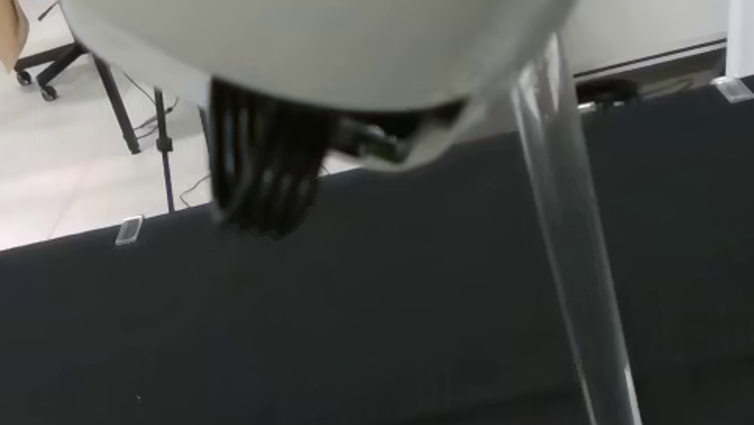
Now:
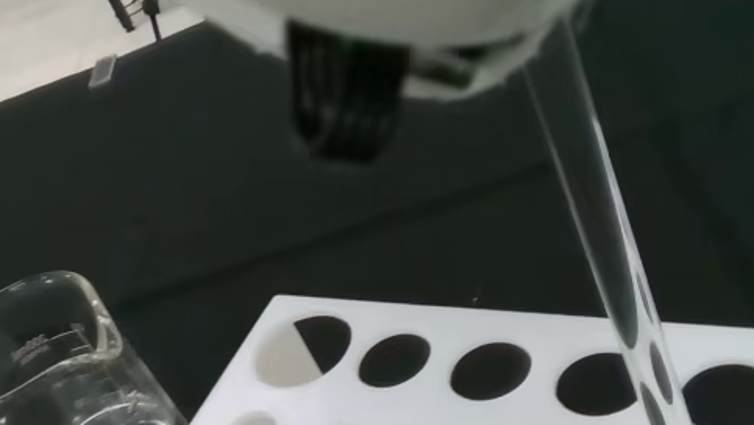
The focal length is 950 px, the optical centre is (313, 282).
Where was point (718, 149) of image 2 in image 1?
[688, 411]
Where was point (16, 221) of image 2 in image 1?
[35, 369]
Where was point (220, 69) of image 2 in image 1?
[242, 248]
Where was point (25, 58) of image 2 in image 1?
[29, 165]
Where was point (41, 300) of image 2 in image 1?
out of view
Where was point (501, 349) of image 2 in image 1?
out of view
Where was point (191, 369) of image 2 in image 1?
out of view
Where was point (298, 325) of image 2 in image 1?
out of view
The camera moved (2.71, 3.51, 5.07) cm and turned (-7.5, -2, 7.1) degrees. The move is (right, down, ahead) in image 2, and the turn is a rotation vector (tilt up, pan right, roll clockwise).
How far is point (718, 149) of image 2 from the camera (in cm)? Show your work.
Same point in image 1: (688, 411)
Lens distortion: small
With the camera's turn undone = (688, 411) rotated by (7.5, 2, -7.1) degrees = (730, 237)
Disparity in y = 237 − 149 = 88 px
Pixels from centre = 237 − 282 = -45 px
Depth = (focal length × move down − pixels from centre × move ahead) ÷ disparity = (950 × 3.51 − (-45) × 5.07) ÷ 88 = (3334.5 − (-228.15)) ÷ 88 = 3562.65 ÷ 88 = 40.5 cm
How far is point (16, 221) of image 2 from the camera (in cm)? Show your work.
Same point in image 1: (35, 369)
Lens distortion: small
With the camera's turn undone = (35, 369) rotated by (7.5, 2, -7.1) degrees = (77, 276)
Disparity in x = 77 − 16 = 61 px
Pixels from centre = 77 − 313 = -236 px
Depth = (focal length × move right − pixels from centre × move ahead) ÷ disparity = (950 × 2.71 − (-236) × 5.07) ÷ 61 = (2574.5 − (-1196.52)) ÷ 61 = 3771.02 ÷ 61 = 61.8 cm
